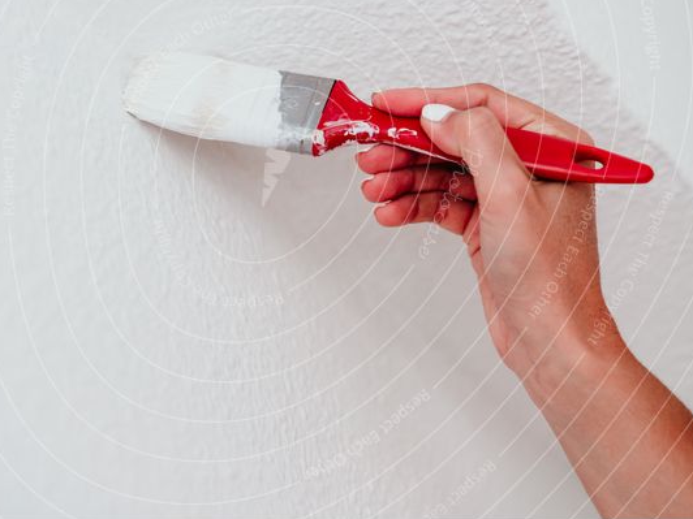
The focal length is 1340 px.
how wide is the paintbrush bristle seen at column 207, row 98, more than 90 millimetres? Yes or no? no
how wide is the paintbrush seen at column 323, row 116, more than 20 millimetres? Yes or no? yes
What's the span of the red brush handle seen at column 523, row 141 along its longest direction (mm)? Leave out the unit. 149
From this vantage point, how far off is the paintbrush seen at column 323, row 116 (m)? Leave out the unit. 0.589
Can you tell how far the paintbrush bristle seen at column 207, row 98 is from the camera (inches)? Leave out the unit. 23.5
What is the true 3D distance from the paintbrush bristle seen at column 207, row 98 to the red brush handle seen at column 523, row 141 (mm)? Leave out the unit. 143
